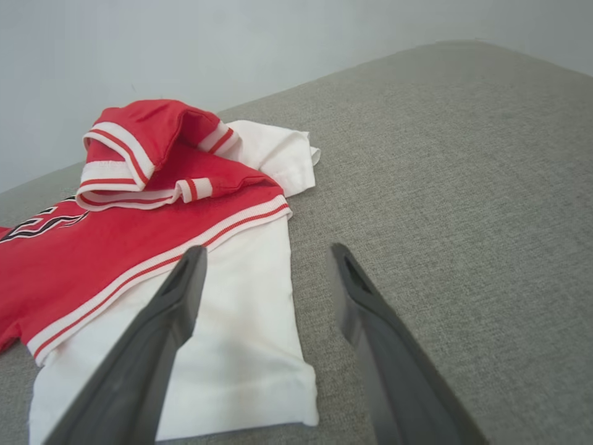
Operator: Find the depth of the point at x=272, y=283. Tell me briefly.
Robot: It's 15.6 cm away.
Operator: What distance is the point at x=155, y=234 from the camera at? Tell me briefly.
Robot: Its depth is about 18.2 cm.
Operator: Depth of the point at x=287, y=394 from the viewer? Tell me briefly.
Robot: Roughly 12.3 cm from the viewpoint.
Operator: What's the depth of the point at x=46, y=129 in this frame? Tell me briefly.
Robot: 48.4 cm from the camera.
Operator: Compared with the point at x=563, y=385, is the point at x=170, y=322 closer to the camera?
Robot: Yep
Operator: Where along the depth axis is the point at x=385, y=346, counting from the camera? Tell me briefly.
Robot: It's roughly 7.3 cm from the lens.
